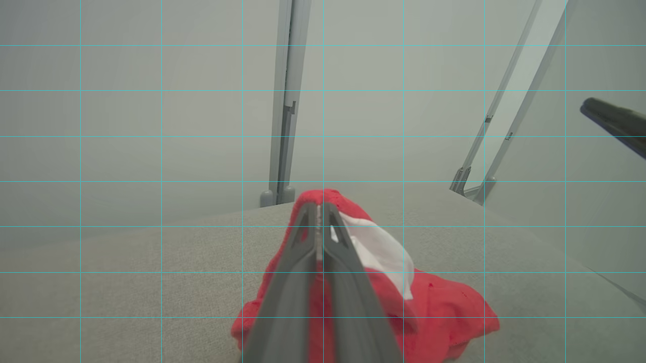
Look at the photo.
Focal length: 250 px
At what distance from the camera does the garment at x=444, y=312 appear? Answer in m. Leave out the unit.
0.222
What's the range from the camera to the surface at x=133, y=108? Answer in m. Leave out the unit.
0.479
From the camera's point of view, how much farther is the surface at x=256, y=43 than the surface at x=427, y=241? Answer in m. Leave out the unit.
0.127
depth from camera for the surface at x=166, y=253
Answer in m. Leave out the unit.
0.317
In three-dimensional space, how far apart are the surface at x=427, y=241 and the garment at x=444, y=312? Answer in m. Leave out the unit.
0.206
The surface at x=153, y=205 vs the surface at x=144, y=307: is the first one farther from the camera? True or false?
True
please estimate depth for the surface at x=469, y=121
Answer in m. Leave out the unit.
1.093
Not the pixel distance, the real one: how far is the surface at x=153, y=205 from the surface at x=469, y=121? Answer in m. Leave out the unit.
1.228
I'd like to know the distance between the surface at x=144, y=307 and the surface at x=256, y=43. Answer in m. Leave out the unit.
0.538
